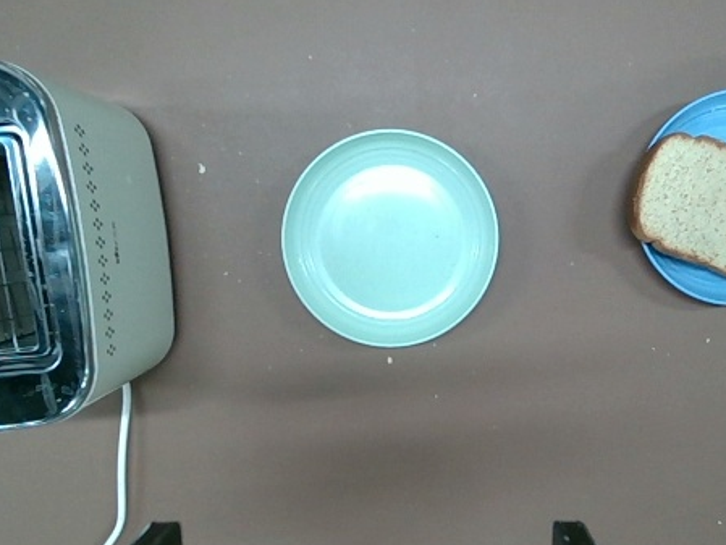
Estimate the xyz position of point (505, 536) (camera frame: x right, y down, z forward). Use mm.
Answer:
(145, 268, 617)

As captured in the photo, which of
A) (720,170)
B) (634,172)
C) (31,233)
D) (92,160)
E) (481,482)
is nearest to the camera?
(31,233)

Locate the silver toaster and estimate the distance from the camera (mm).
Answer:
(112, 259), 479 mm

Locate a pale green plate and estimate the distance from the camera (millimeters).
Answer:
(390, 236), 588 millimeters

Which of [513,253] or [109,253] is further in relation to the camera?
[513,253]

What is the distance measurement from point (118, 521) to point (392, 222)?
0.404 metres

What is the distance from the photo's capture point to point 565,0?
1.854 feet

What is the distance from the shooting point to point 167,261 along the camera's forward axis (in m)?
0.587

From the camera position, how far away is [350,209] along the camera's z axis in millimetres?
587

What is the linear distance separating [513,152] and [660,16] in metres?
0.181

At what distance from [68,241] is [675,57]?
1.745 feet

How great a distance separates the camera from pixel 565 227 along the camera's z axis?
58.5cm

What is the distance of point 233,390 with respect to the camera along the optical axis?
619 mm

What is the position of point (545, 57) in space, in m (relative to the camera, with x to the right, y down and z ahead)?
(0.168, -0.197, 0.571)

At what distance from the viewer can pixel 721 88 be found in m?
0.564

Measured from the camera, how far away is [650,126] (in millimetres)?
571

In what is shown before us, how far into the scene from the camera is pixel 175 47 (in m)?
0.591

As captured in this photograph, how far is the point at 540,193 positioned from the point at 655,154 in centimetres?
10.5

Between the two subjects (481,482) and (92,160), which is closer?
(92,160)
